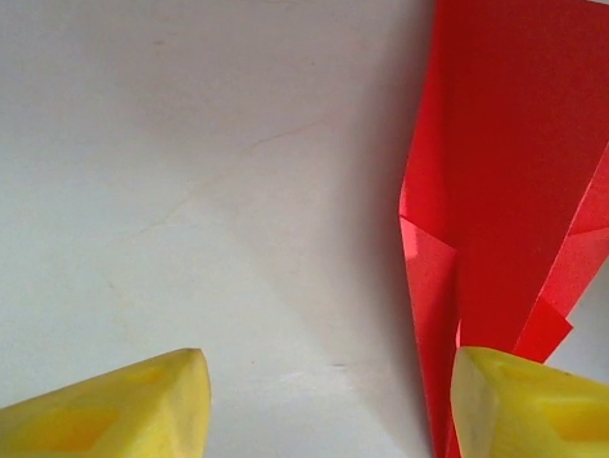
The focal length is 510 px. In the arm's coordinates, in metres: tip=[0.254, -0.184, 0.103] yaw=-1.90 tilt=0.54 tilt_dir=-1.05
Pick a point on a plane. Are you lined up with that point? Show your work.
Plane: pixel (514, 174)
Going straight down, the gripper lands at: (235, 275)
Error right in the picture ≈ 0.082 m
Error up in the picture ≈ 0.034 m
Picture right, in the arm's axes = (cos(yaw), sin(yaw)) = (cos(-1.90), sin(-1.90)) = (-0.323, -0.946)
Picture up, in the arm's axes = (-sin(yaw), cos(yaw)) = (0.946, -0.323)
Move = error right × picture right + error up × picture up = 0.082 × (-0.323, -0.946) + 0.034 × (0.946, -0.323) = (0.006, -0.089) m
Goal = tip + move = (0.254, -0.184) + (0.006, -0.089) = (0.260, -0.273) m
Distance to move = √(0.006² + (-0.089)²) = 0.089 m
Lined up (within 0.02 m)? 0.089 ≥ 0.02, so no
